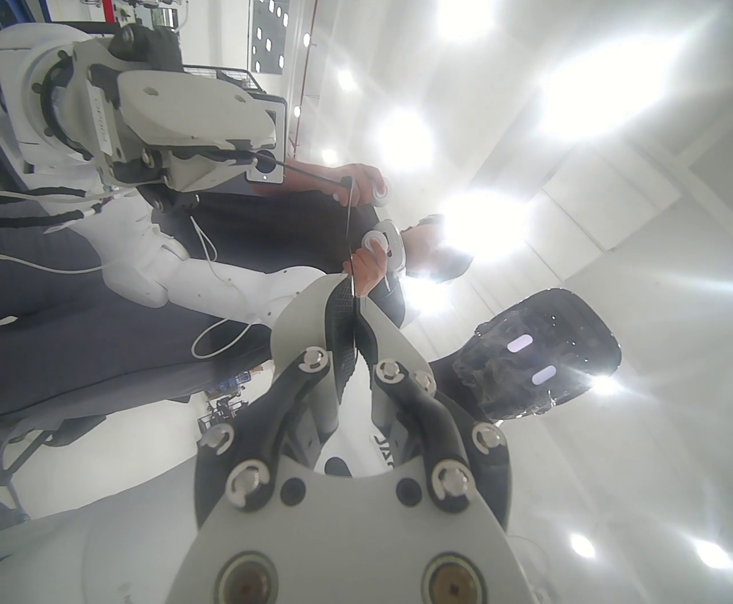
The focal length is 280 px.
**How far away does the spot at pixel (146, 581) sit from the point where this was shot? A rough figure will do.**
0.2 metres

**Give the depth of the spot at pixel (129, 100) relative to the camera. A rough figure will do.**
0.1 metres

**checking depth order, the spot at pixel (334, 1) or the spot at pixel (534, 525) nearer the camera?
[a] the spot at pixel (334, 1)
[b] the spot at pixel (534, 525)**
b

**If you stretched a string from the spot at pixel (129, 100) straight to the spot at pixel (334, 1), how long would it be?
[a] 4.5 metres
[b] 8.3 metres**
b

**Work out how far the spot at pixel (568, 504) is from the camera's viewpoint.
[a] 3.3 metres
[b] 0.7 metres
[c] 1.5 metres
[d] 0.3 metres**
a

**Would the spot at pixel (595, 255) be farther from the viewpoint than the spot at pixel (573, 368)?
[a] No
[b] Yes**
b

